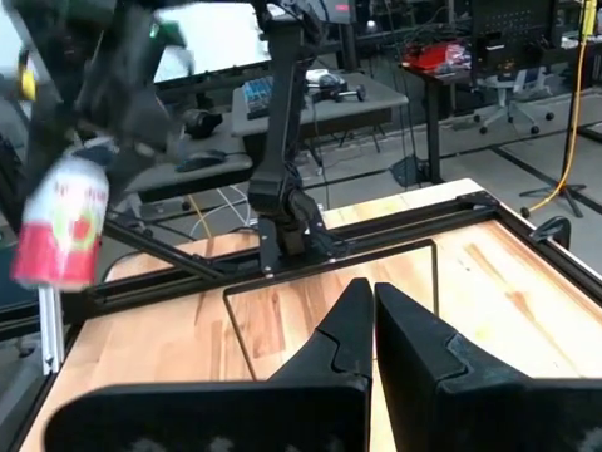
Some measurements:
* **viewer distance to the can seen at (65, 206):** 380 mm
* **the can seen at (65, 206) tip-to-tip length:** 121 mm
